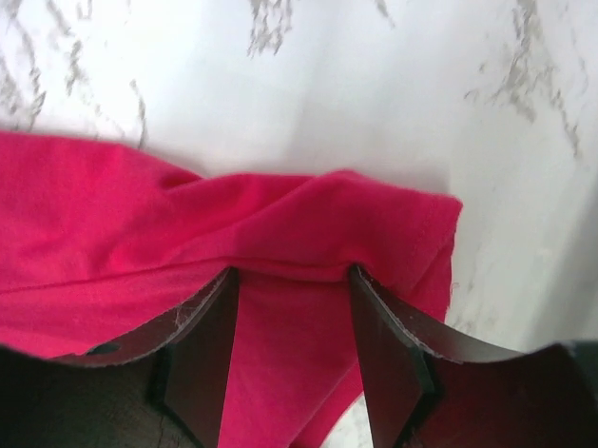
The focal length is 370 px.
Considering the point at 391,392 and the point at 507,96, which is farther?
the point at 507,96

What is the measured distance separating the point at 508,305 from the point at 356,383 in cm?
7.9

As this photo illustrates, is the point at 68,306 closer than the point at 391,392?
No

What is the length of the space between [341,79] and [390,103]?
0.02 meters

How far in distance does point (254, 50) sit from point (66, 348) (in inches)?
5.49

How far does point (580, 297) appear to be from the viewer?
0.573ft

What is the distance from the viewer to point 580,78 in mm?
155

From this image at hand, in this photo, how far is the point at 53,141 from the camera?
135 mm

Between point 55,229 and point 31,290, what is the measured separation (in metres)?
0.03

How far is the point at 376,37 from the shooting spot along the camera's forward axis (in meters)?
0.14

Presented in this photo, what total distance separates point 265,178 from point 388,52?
69 millimetres

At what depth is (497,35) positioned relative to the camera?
0.15 m

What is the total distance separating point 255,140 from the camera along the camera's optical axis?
5.78 inches

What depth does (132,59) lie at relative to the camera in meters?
0.14

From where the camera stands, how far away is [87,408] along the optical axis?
0.05m

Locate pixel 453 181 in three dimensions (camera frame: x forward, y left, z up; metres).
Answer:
(0.158, -0.066, 0.018)

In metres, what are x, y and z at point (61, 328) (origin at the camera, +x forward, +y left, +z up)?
(0.146, 0.095, -0.042)

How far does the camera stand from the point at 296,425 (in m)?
0.16

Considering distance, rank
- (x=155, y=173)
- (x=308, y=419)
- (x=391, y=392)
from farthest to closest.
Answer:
1. (x=308, y=419)
2. (x=155, y=173)
3. (x=391, y=392)

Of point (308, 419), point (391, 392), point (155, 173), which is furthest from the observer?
point (308, 419)

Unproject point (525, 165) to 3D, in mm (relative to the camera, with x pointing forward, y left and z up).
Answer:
(160, -98, 26)

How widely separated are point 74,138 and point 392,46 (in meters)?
0.13

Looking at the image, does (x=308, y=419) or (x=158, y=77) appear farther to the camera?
(x=308, y=419)
